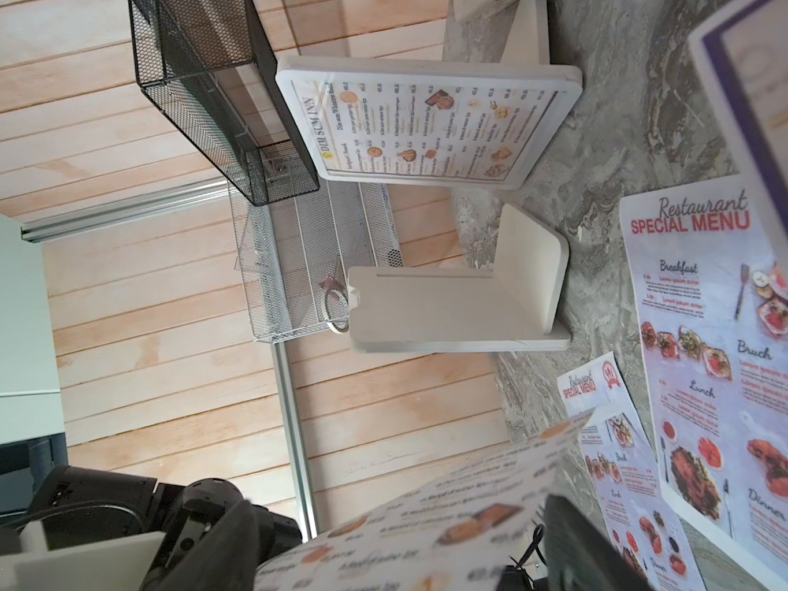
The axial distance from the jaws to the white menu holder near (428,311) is 303 mm.
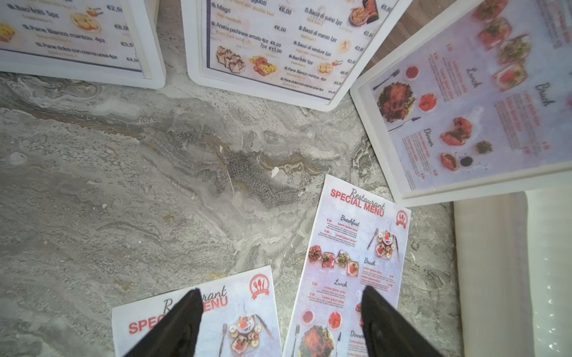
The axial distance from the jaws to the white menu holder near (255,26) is 135 mm.
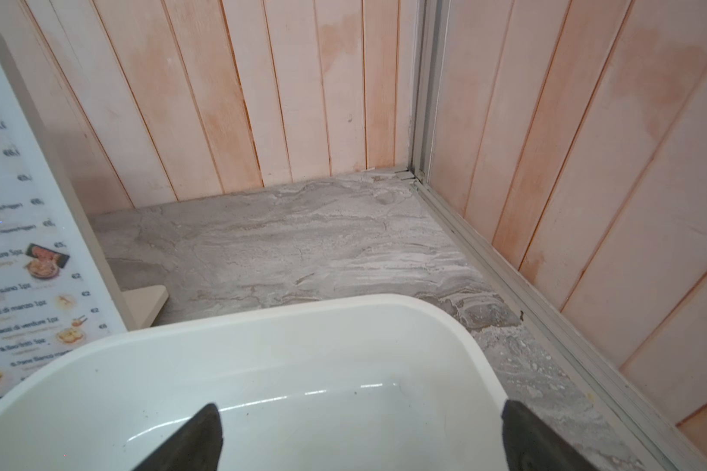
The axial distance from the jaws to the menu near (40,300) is 87 mm.
